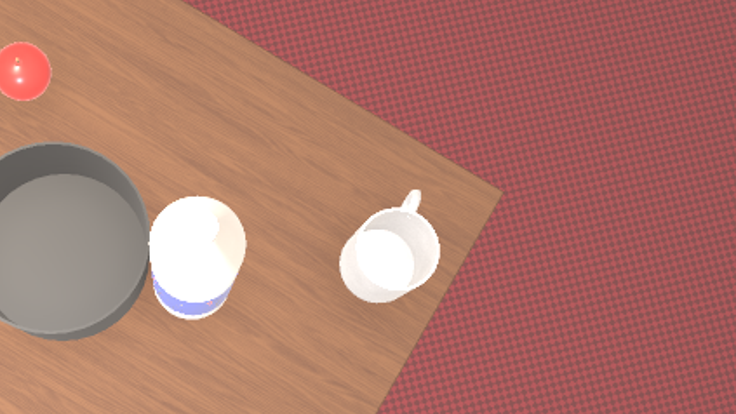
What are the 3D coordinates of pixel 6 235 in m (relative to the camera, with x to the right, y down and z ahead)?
(-0.405, 0.030, 1.093)

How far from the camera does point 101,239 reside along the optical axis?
111.3cm

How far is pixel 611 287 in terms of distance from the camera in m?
2.135

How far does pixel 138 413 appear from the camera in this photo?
1.083 meters

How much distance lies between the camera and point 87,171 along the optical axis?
1100 millimetres

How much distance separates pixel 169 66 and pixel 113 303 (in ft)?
0.938

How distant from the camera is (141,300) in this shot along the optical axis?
3.645ft

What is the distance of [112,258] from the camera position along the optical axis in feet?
3.644

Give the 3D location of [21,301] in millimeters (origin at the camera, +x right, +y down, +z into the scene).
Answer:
(-384, 104, 1080)

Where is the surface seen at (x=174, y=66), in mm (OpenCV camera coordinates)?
(-225, -164, 1177)

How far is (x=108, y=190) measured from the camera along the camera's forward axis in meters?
1.127

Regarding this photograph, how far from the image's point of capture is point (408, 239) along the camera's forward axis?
1.165 meters

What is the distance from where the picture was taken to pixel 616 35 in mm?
2258
